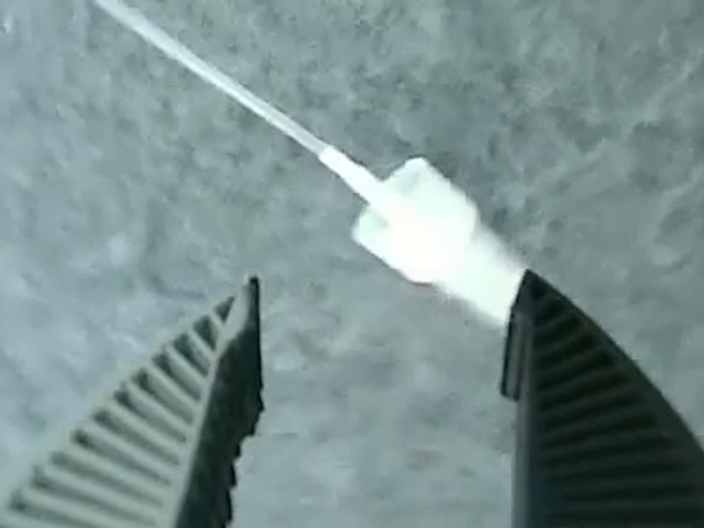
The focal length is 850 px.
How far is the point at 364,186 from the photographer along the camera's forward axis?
0.629 ft

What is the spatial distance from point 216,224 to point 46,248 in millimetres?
40

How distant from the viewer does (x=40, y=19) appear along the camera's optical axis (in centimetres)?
18.0

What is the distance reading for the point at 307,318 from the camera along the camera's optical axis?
7.98 inches

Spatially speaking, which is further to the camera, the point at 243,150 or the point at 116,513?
the point at 243,150

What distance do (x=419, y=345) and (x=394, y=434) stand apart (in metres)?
0.025

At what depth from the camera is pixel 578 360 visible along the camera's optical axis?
112 millimetres

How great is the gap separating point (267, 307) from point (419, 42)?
0.070 meters

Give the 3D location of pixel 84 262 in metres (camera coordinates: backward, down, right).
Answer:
(-0.200, -0.001, -0.062)

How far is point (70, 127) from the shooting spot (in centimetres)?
18.9

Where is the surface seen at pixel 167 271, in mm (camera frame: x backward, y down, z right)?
(-200, 2, -43)

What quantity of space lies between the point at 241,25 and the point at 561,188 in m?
0.079

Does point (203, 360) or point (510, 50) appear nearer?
point (203, 360)

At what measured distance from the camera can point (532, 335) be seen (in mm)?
117

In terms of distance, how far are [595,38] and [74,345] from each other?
139mm

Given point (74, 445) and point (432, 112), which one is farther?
point (432, 112)

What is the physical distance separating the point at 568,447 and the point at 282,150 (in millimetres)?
111

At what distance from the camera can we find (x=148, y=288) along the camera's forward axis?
201 mm

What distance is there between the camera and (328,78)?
0.184 metres

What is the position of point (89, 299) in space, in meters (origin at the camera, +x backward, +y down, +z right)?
(-0.203, 0.008, -0.062)

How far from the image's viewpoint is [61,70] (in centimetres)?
18.4
